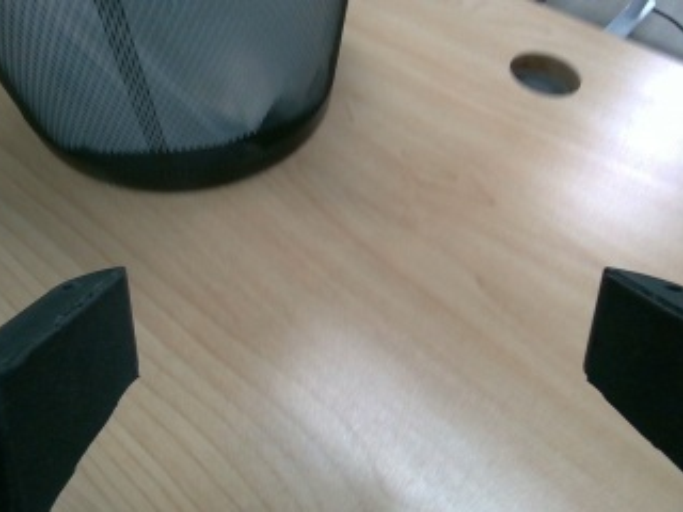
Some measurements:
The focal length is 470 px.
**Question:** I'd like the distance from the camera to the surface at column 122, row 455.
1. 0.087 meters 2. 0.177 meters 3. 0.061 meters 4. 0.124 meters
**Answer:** 2. 0.177 meters

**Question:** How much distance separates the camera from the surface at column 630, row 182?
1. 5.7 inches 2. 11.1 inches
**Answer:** 2. 11.1 inches

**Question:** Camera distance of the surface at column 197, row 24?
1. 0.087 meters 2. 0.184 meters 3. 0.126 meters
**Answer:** 2. 0.184 meters

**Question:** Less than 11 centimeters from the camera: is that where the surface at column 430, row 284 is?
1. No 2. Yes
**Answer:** 1. No

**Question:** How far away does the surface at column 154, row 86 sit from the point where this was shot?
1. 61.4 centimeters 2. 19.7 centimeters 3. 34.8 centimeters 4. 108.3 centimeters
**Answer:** 2. 19.7 centimeters

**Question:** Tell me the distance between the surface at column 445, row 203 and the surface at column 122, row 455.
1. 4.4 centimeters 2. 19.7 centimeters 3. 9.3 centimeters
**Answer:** 2. 19.7 centimeters

